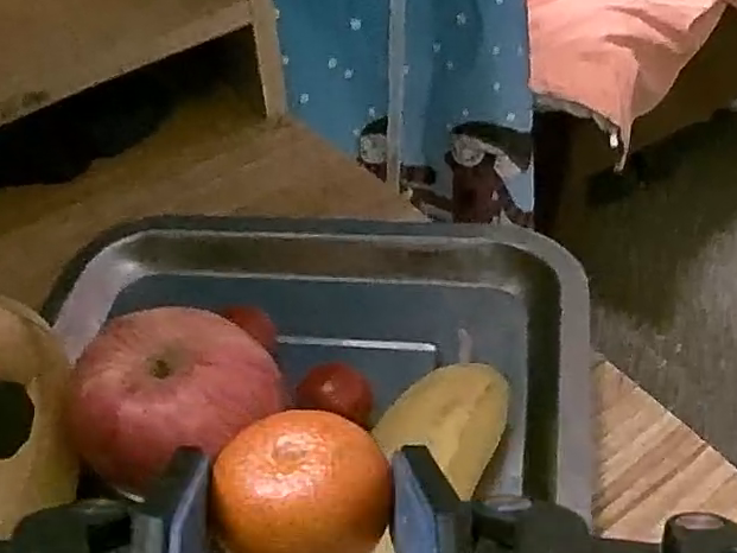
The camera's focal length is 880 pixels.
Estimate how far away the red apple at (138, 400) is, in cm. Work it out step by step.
True size: about 6.3 cm
Opposite edges: (70, 435), (257, 340)
Size in pixels = sqrt((257 - 70)^2 + (435 - 340)^2) = 210 px
Distance from the camera = focal length * true size / size in pixels = 880 * 6.3 / 210 = 26.4 cm
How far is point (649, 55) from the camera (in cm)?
113.0
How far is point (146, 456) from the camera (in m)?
0.236
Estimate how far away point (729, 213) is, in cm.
142.5
